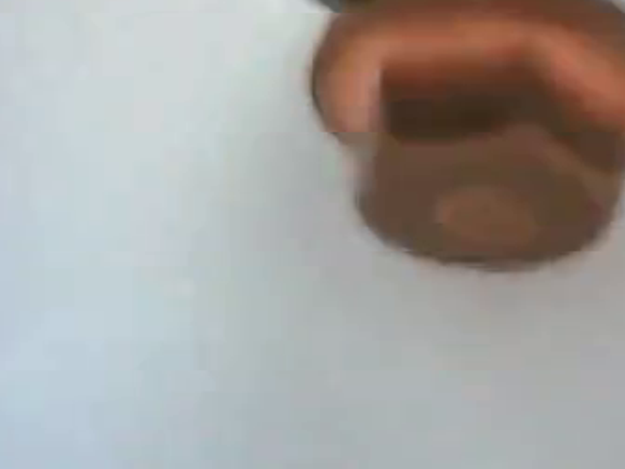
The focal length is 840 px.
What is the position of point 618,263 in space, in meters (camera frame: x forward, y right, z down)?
(0.124, 0.046, 0.004)

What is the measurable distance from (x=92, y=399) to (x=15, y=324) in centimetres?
1.8

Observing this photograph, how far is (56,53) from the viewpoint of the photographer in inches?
4.64

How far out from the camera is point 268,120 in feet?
0.390

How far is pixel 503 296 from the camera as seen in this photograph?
0.129 metres

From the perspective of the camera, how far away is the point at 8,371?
14.7cm

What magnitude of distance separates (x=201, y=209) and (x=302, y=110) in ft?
0.074

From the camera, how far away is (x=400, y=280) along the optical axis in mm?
129

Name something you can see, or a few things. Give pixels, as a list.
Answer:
- copper-coloured hex-head bolt (493,144)

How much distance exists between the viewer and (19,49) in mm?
118

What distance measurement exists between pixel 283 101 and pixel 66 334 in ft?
0.182

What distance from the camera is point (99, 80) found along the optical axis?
119 millimetres

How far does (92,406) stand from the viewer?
14.8 cm

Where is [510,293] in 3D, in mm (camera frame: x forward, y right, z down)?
(128, 31, 9)
